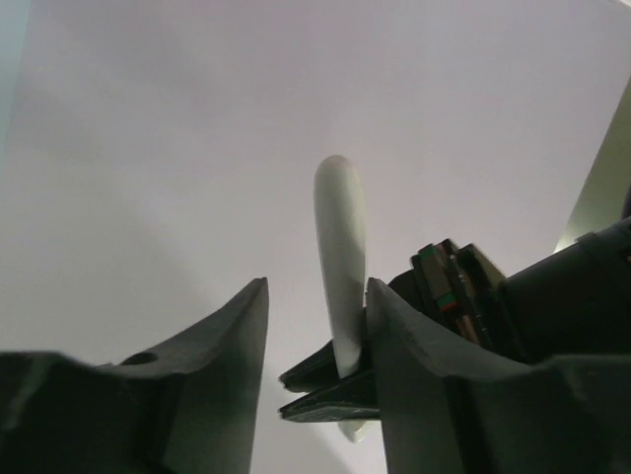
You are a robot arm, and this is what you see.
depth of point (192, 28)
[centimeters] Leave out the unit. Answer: 54.6
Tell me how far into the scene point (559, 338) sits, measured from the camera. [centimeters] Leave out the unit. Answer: 13.9
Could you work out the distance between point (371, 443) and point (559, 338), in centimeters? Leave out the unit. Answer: 74.6
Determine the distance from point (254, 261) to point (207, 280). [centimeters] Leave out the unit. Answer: 8.4
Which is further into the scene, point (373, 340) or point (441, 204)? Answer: point (441, 204)
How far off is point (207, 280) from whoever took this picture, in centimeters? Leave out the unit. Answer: 63.5
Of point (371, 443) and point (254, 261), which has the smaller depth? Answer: point (254, 261)
